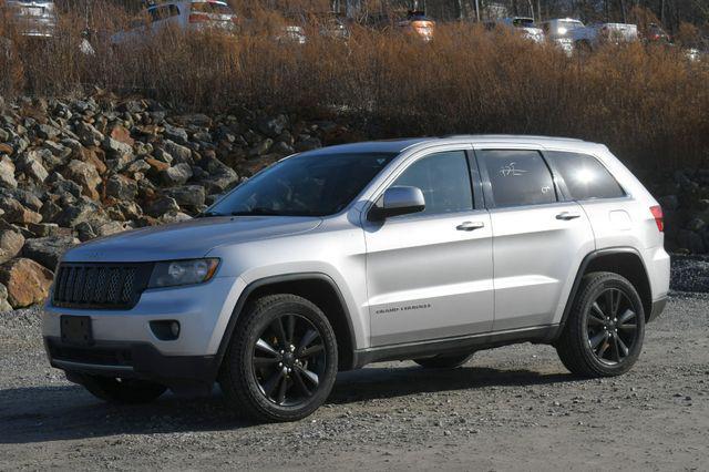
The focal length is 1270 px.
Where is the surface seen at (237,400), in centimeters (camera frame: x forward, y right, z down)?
(739, -68, 96)

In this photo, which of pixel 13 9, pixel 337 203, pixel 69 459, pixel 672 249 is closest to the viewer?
pixel 69 459

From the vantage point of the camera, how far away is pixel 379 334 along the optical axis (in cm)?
789

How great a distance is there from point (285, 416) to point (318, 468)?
1126 mm

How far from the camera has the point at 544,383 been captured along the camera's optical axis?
30.0 ft

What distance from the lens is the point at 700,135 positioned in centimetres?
2303

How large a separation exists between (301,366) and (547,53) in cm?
1712

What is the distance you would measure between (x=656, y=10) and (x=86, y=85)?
3852 cm

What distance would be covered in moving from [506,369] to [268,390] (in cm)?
303

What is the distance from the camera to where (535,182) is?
9.02 metres

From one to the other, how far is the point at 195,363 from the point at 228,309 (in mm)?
362

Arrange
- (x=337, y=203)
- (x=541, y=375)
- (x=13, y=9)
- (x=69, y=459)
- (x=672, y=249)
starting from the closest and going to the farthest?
1. (x=69, y=459)
2. (x=337, y=203)
3. (x=541, y=375)
4. (x=672, y=249)
5. (x=13, y=9)

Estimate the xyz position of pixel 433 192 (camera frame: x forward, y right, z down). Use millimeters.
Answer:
(8430, 528, -292)

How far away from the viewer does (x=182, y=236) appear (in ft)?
24.8

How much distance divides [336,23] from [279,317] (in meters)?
18.6

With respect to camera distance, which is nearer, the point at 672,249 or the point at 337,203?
the point at 337,203

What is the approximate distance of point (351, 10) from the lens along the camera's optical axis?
1016 inches

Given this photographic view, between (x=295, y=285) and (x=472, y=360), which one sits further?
(x=472, y=360)

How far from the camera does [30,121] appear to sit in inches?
848

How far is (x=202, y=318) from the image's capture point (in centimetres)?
719

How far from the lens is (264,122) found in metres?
23.2

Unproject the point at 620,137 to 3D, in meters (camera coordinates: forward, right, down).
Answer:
(22.89, 4.82, -1.77)

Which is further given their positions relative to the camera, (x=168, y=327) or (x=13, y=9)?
(x=13, y=9)
